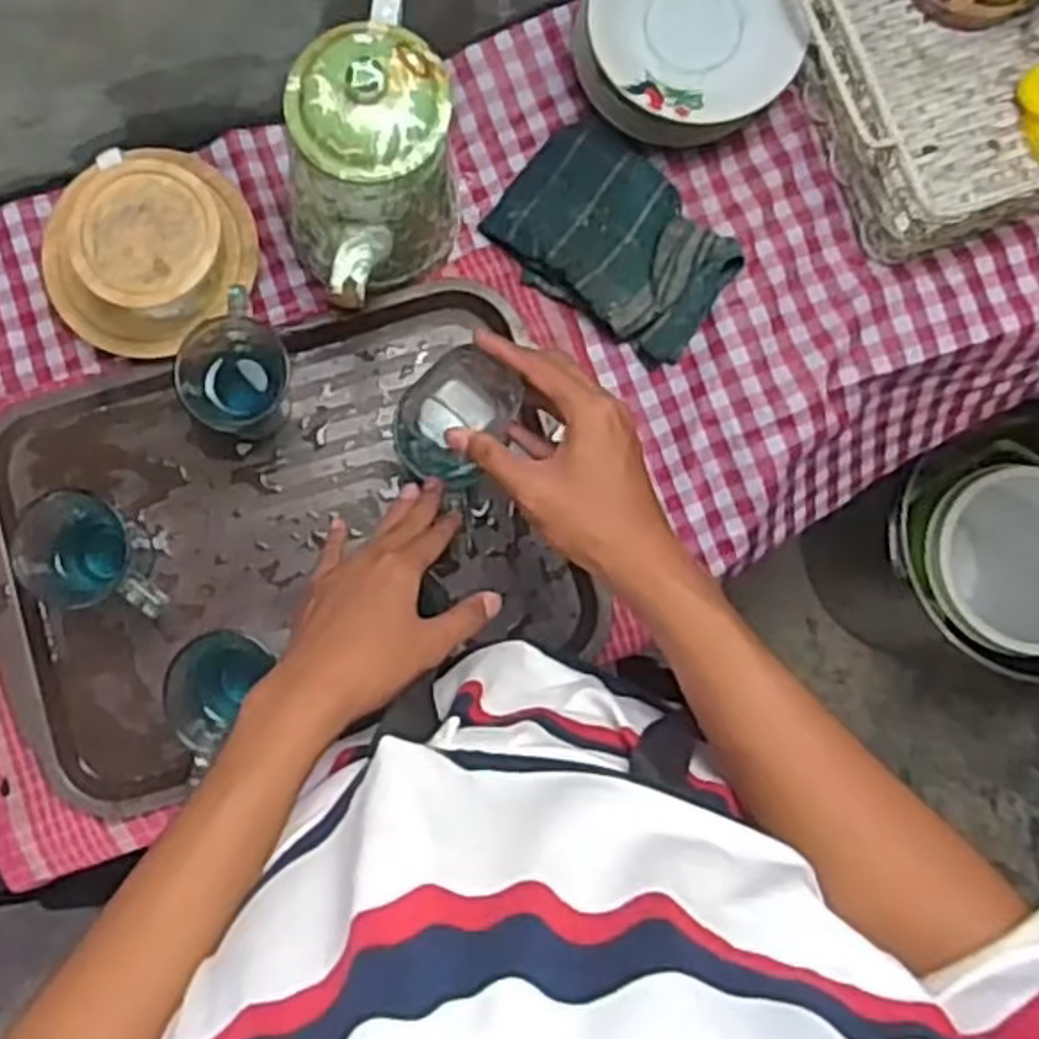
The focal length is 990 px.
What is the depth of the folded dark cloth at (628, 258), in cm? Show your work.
Edges: (518, 175), (712, 310)
True size: about 17.5 cm
Size in pixels = sqrt((712 - 518)^2 + (310 - 175)^2) = 236 px
Depth = focal length * true size / size in pixels = 990 * 17.5 / 236 = 73.4 cm
